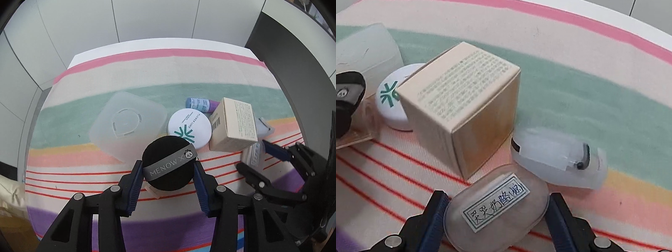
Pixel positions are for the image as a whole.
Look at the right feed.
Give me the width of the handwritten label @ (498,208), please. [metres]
Measured across, the handwritten label @ (498,208) comes to 0.013m.
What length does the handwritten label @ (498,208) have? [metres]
Lengthwise, the handwritten label @ (498,208) comes in at around 0.033m.
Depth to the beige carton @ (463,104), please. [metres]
The z-distance from the camera to the beige carton @ (463,104) is 0.101m.
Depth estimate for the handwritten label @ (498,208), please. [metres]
Along the camera's viewing axis, the handwritten label @ (498,208) is 0.106m out.
